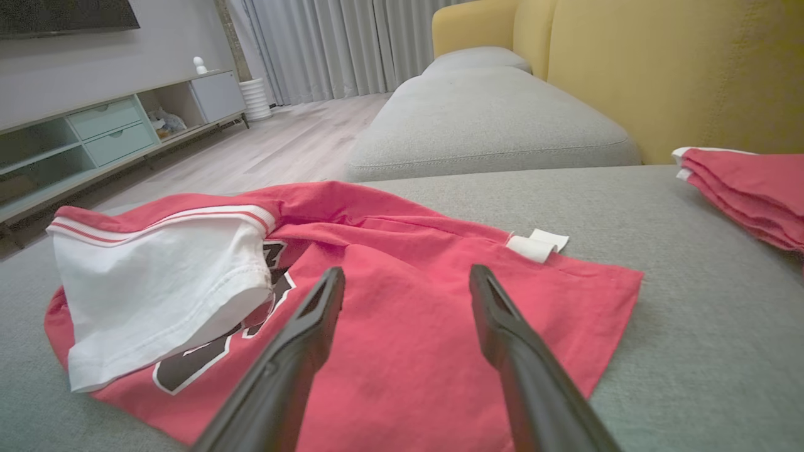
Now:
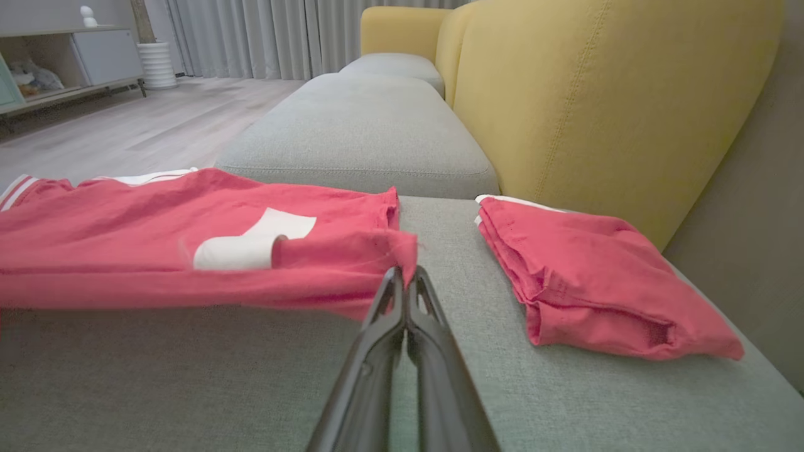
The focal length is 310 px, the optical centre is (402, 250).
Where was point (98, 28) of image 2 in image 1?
[208, 73]
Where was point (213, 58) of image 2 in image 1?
[299, 85]
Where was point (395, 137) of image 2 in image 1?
[516, 118]
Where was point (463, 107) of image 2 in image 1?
[564, 84]
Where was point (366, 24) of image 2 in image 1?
[437, 26]
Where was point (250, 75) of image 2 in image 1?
[331, 96]
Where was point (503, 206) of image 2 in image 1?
[715, 156]
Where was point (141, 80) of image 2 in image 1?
[243, 114]
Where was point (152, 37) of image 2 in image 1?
[249, 75]
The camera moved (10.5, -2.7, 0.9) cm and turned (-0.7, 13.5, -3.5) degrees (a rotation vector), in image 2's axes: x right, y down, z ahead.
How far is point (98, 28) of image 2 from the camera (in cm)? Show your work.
Match in image 1: (208, 73)
Lens distortion: too large to triangulate
Estimated depth ≈ 191.9 cm
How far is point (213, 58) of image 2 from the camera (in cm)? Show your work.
Match in image 1: (299, 85)
Lens distortion: small
Without the rotation = (299, 85) rotated by (0.7, -13.5, 3.5) degrees = (220, 52)
Shift in x = 220 − 213 = 7 px, too small to triangulate
Estimated depth ≈ 311.5 cm
